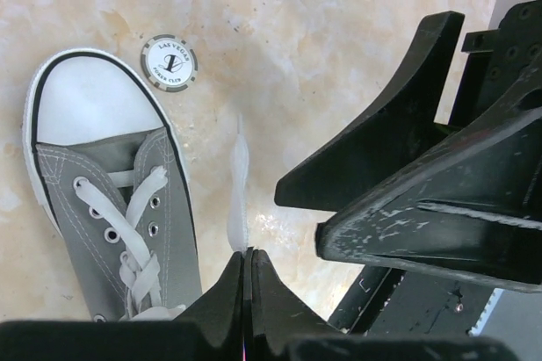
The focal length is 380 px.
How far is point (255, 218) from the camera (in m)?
0.30
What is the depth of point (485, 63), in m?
0.18
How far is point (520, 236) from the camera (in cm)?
13.7
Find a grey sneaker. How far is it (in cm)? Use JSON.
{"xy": [105, 169], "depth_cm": 21.4}
